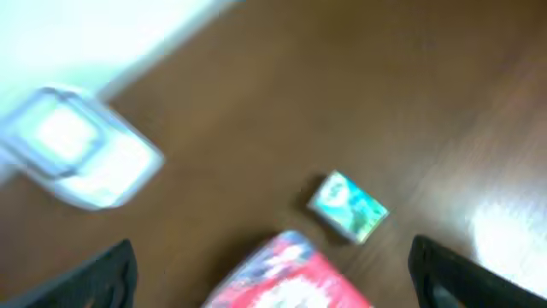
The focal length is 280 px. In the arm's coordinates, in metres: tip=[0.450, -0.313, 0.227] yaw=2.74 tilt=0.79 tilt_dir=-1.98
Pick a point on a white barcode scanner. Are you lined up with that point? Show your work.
White barcode scanner: at (77, 150)
Where the gripper would land if lowered straight down: (271, 251)
Error right in the image ≈ -0.199 m
Error up in the image ≈ 0.096 m
Image right, in the arm's axes = (cos(yaw), sin(yaw)) = (cos(2.74), sin(2.74)) = (-0.920, 0.391)
Image up, in the arm's axes = (-sin(yaw), cos(yaw)) = (-0.391, -0.920)
Move = error right × image right + error up × image up = -0.199 × (-0.920, 0.391) + 0.096 × (-0.391, -0.920) = (0.146, -0.166) m
New position = tip + move = (0.450, -0.313) + (0.146, -0.166) = (0.596, -0.479) m
Distance to move = √(0.146² + (-0.166)²) = 0.221 m
Lined up (within 0.02 m)? 0.221 ≥ 0.02, so no
